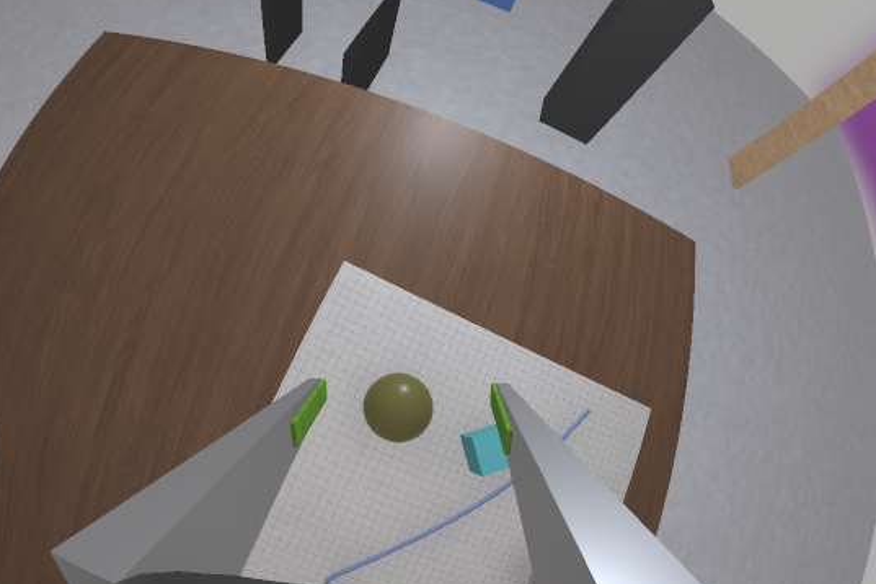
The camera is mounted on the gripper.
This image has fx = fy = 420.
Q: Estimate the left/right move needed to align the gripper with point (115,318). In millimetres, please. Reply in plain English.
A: The sideways correction needed to align the end effector with point (115,318) is 342 millimetres left.
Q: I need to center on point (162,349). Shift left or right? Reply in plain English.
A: For alignment with point (162,349), the direction of travel is left.
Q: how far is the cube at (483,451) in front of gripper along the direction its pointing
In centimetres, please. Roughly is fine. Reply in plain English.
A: The gripper's remaining advance to be level with the cube at (483,451) is 21 centimetres.
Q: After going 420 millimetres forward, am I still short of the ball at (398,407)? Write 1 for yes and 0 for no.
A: 0
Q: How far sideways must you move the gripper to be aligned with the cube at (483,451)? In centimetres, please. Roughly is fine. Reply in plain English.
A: The TCP must translate sideways to align with the cube at (483,451), by 6 centimetres right.
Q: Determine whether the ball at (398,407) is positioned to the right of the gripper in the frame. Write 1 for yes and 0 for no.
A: 0
